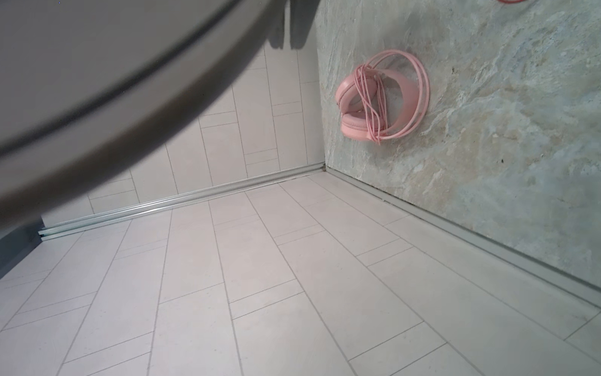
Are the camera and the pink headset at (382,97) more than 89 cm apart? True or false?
False
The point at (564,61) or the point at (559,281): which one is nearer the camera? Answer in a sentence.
Looking at the point at (564,61) and the point at (559,281), what sits nearer the lens is the point at (564,61).
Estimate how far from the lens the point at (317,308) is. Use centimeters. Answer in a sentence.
The z-distance from the camera to the point at (317,308) is 42.1 cm.
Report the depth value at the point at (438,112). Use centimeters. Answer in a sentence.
The range from the camera to the point at (438,112) is 50.6 cm.
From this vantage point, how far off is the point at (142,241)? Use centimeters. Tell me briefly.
The point at (142,241) is at a depth of 66.4 cm.
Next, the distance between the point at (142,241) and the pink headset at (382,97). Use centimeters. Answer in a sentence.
The point at (142,241) and the pink headset at (382,97) sit about 71.5 cm from each other.
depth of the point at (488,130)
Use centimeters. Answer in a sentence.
The point at (488,130) lies at roughly 43.0 cm from the camera.
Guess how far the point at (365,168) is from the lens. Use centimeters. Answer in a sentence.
The point at (365,168) lies at roughly 76.1 cm from the camera.
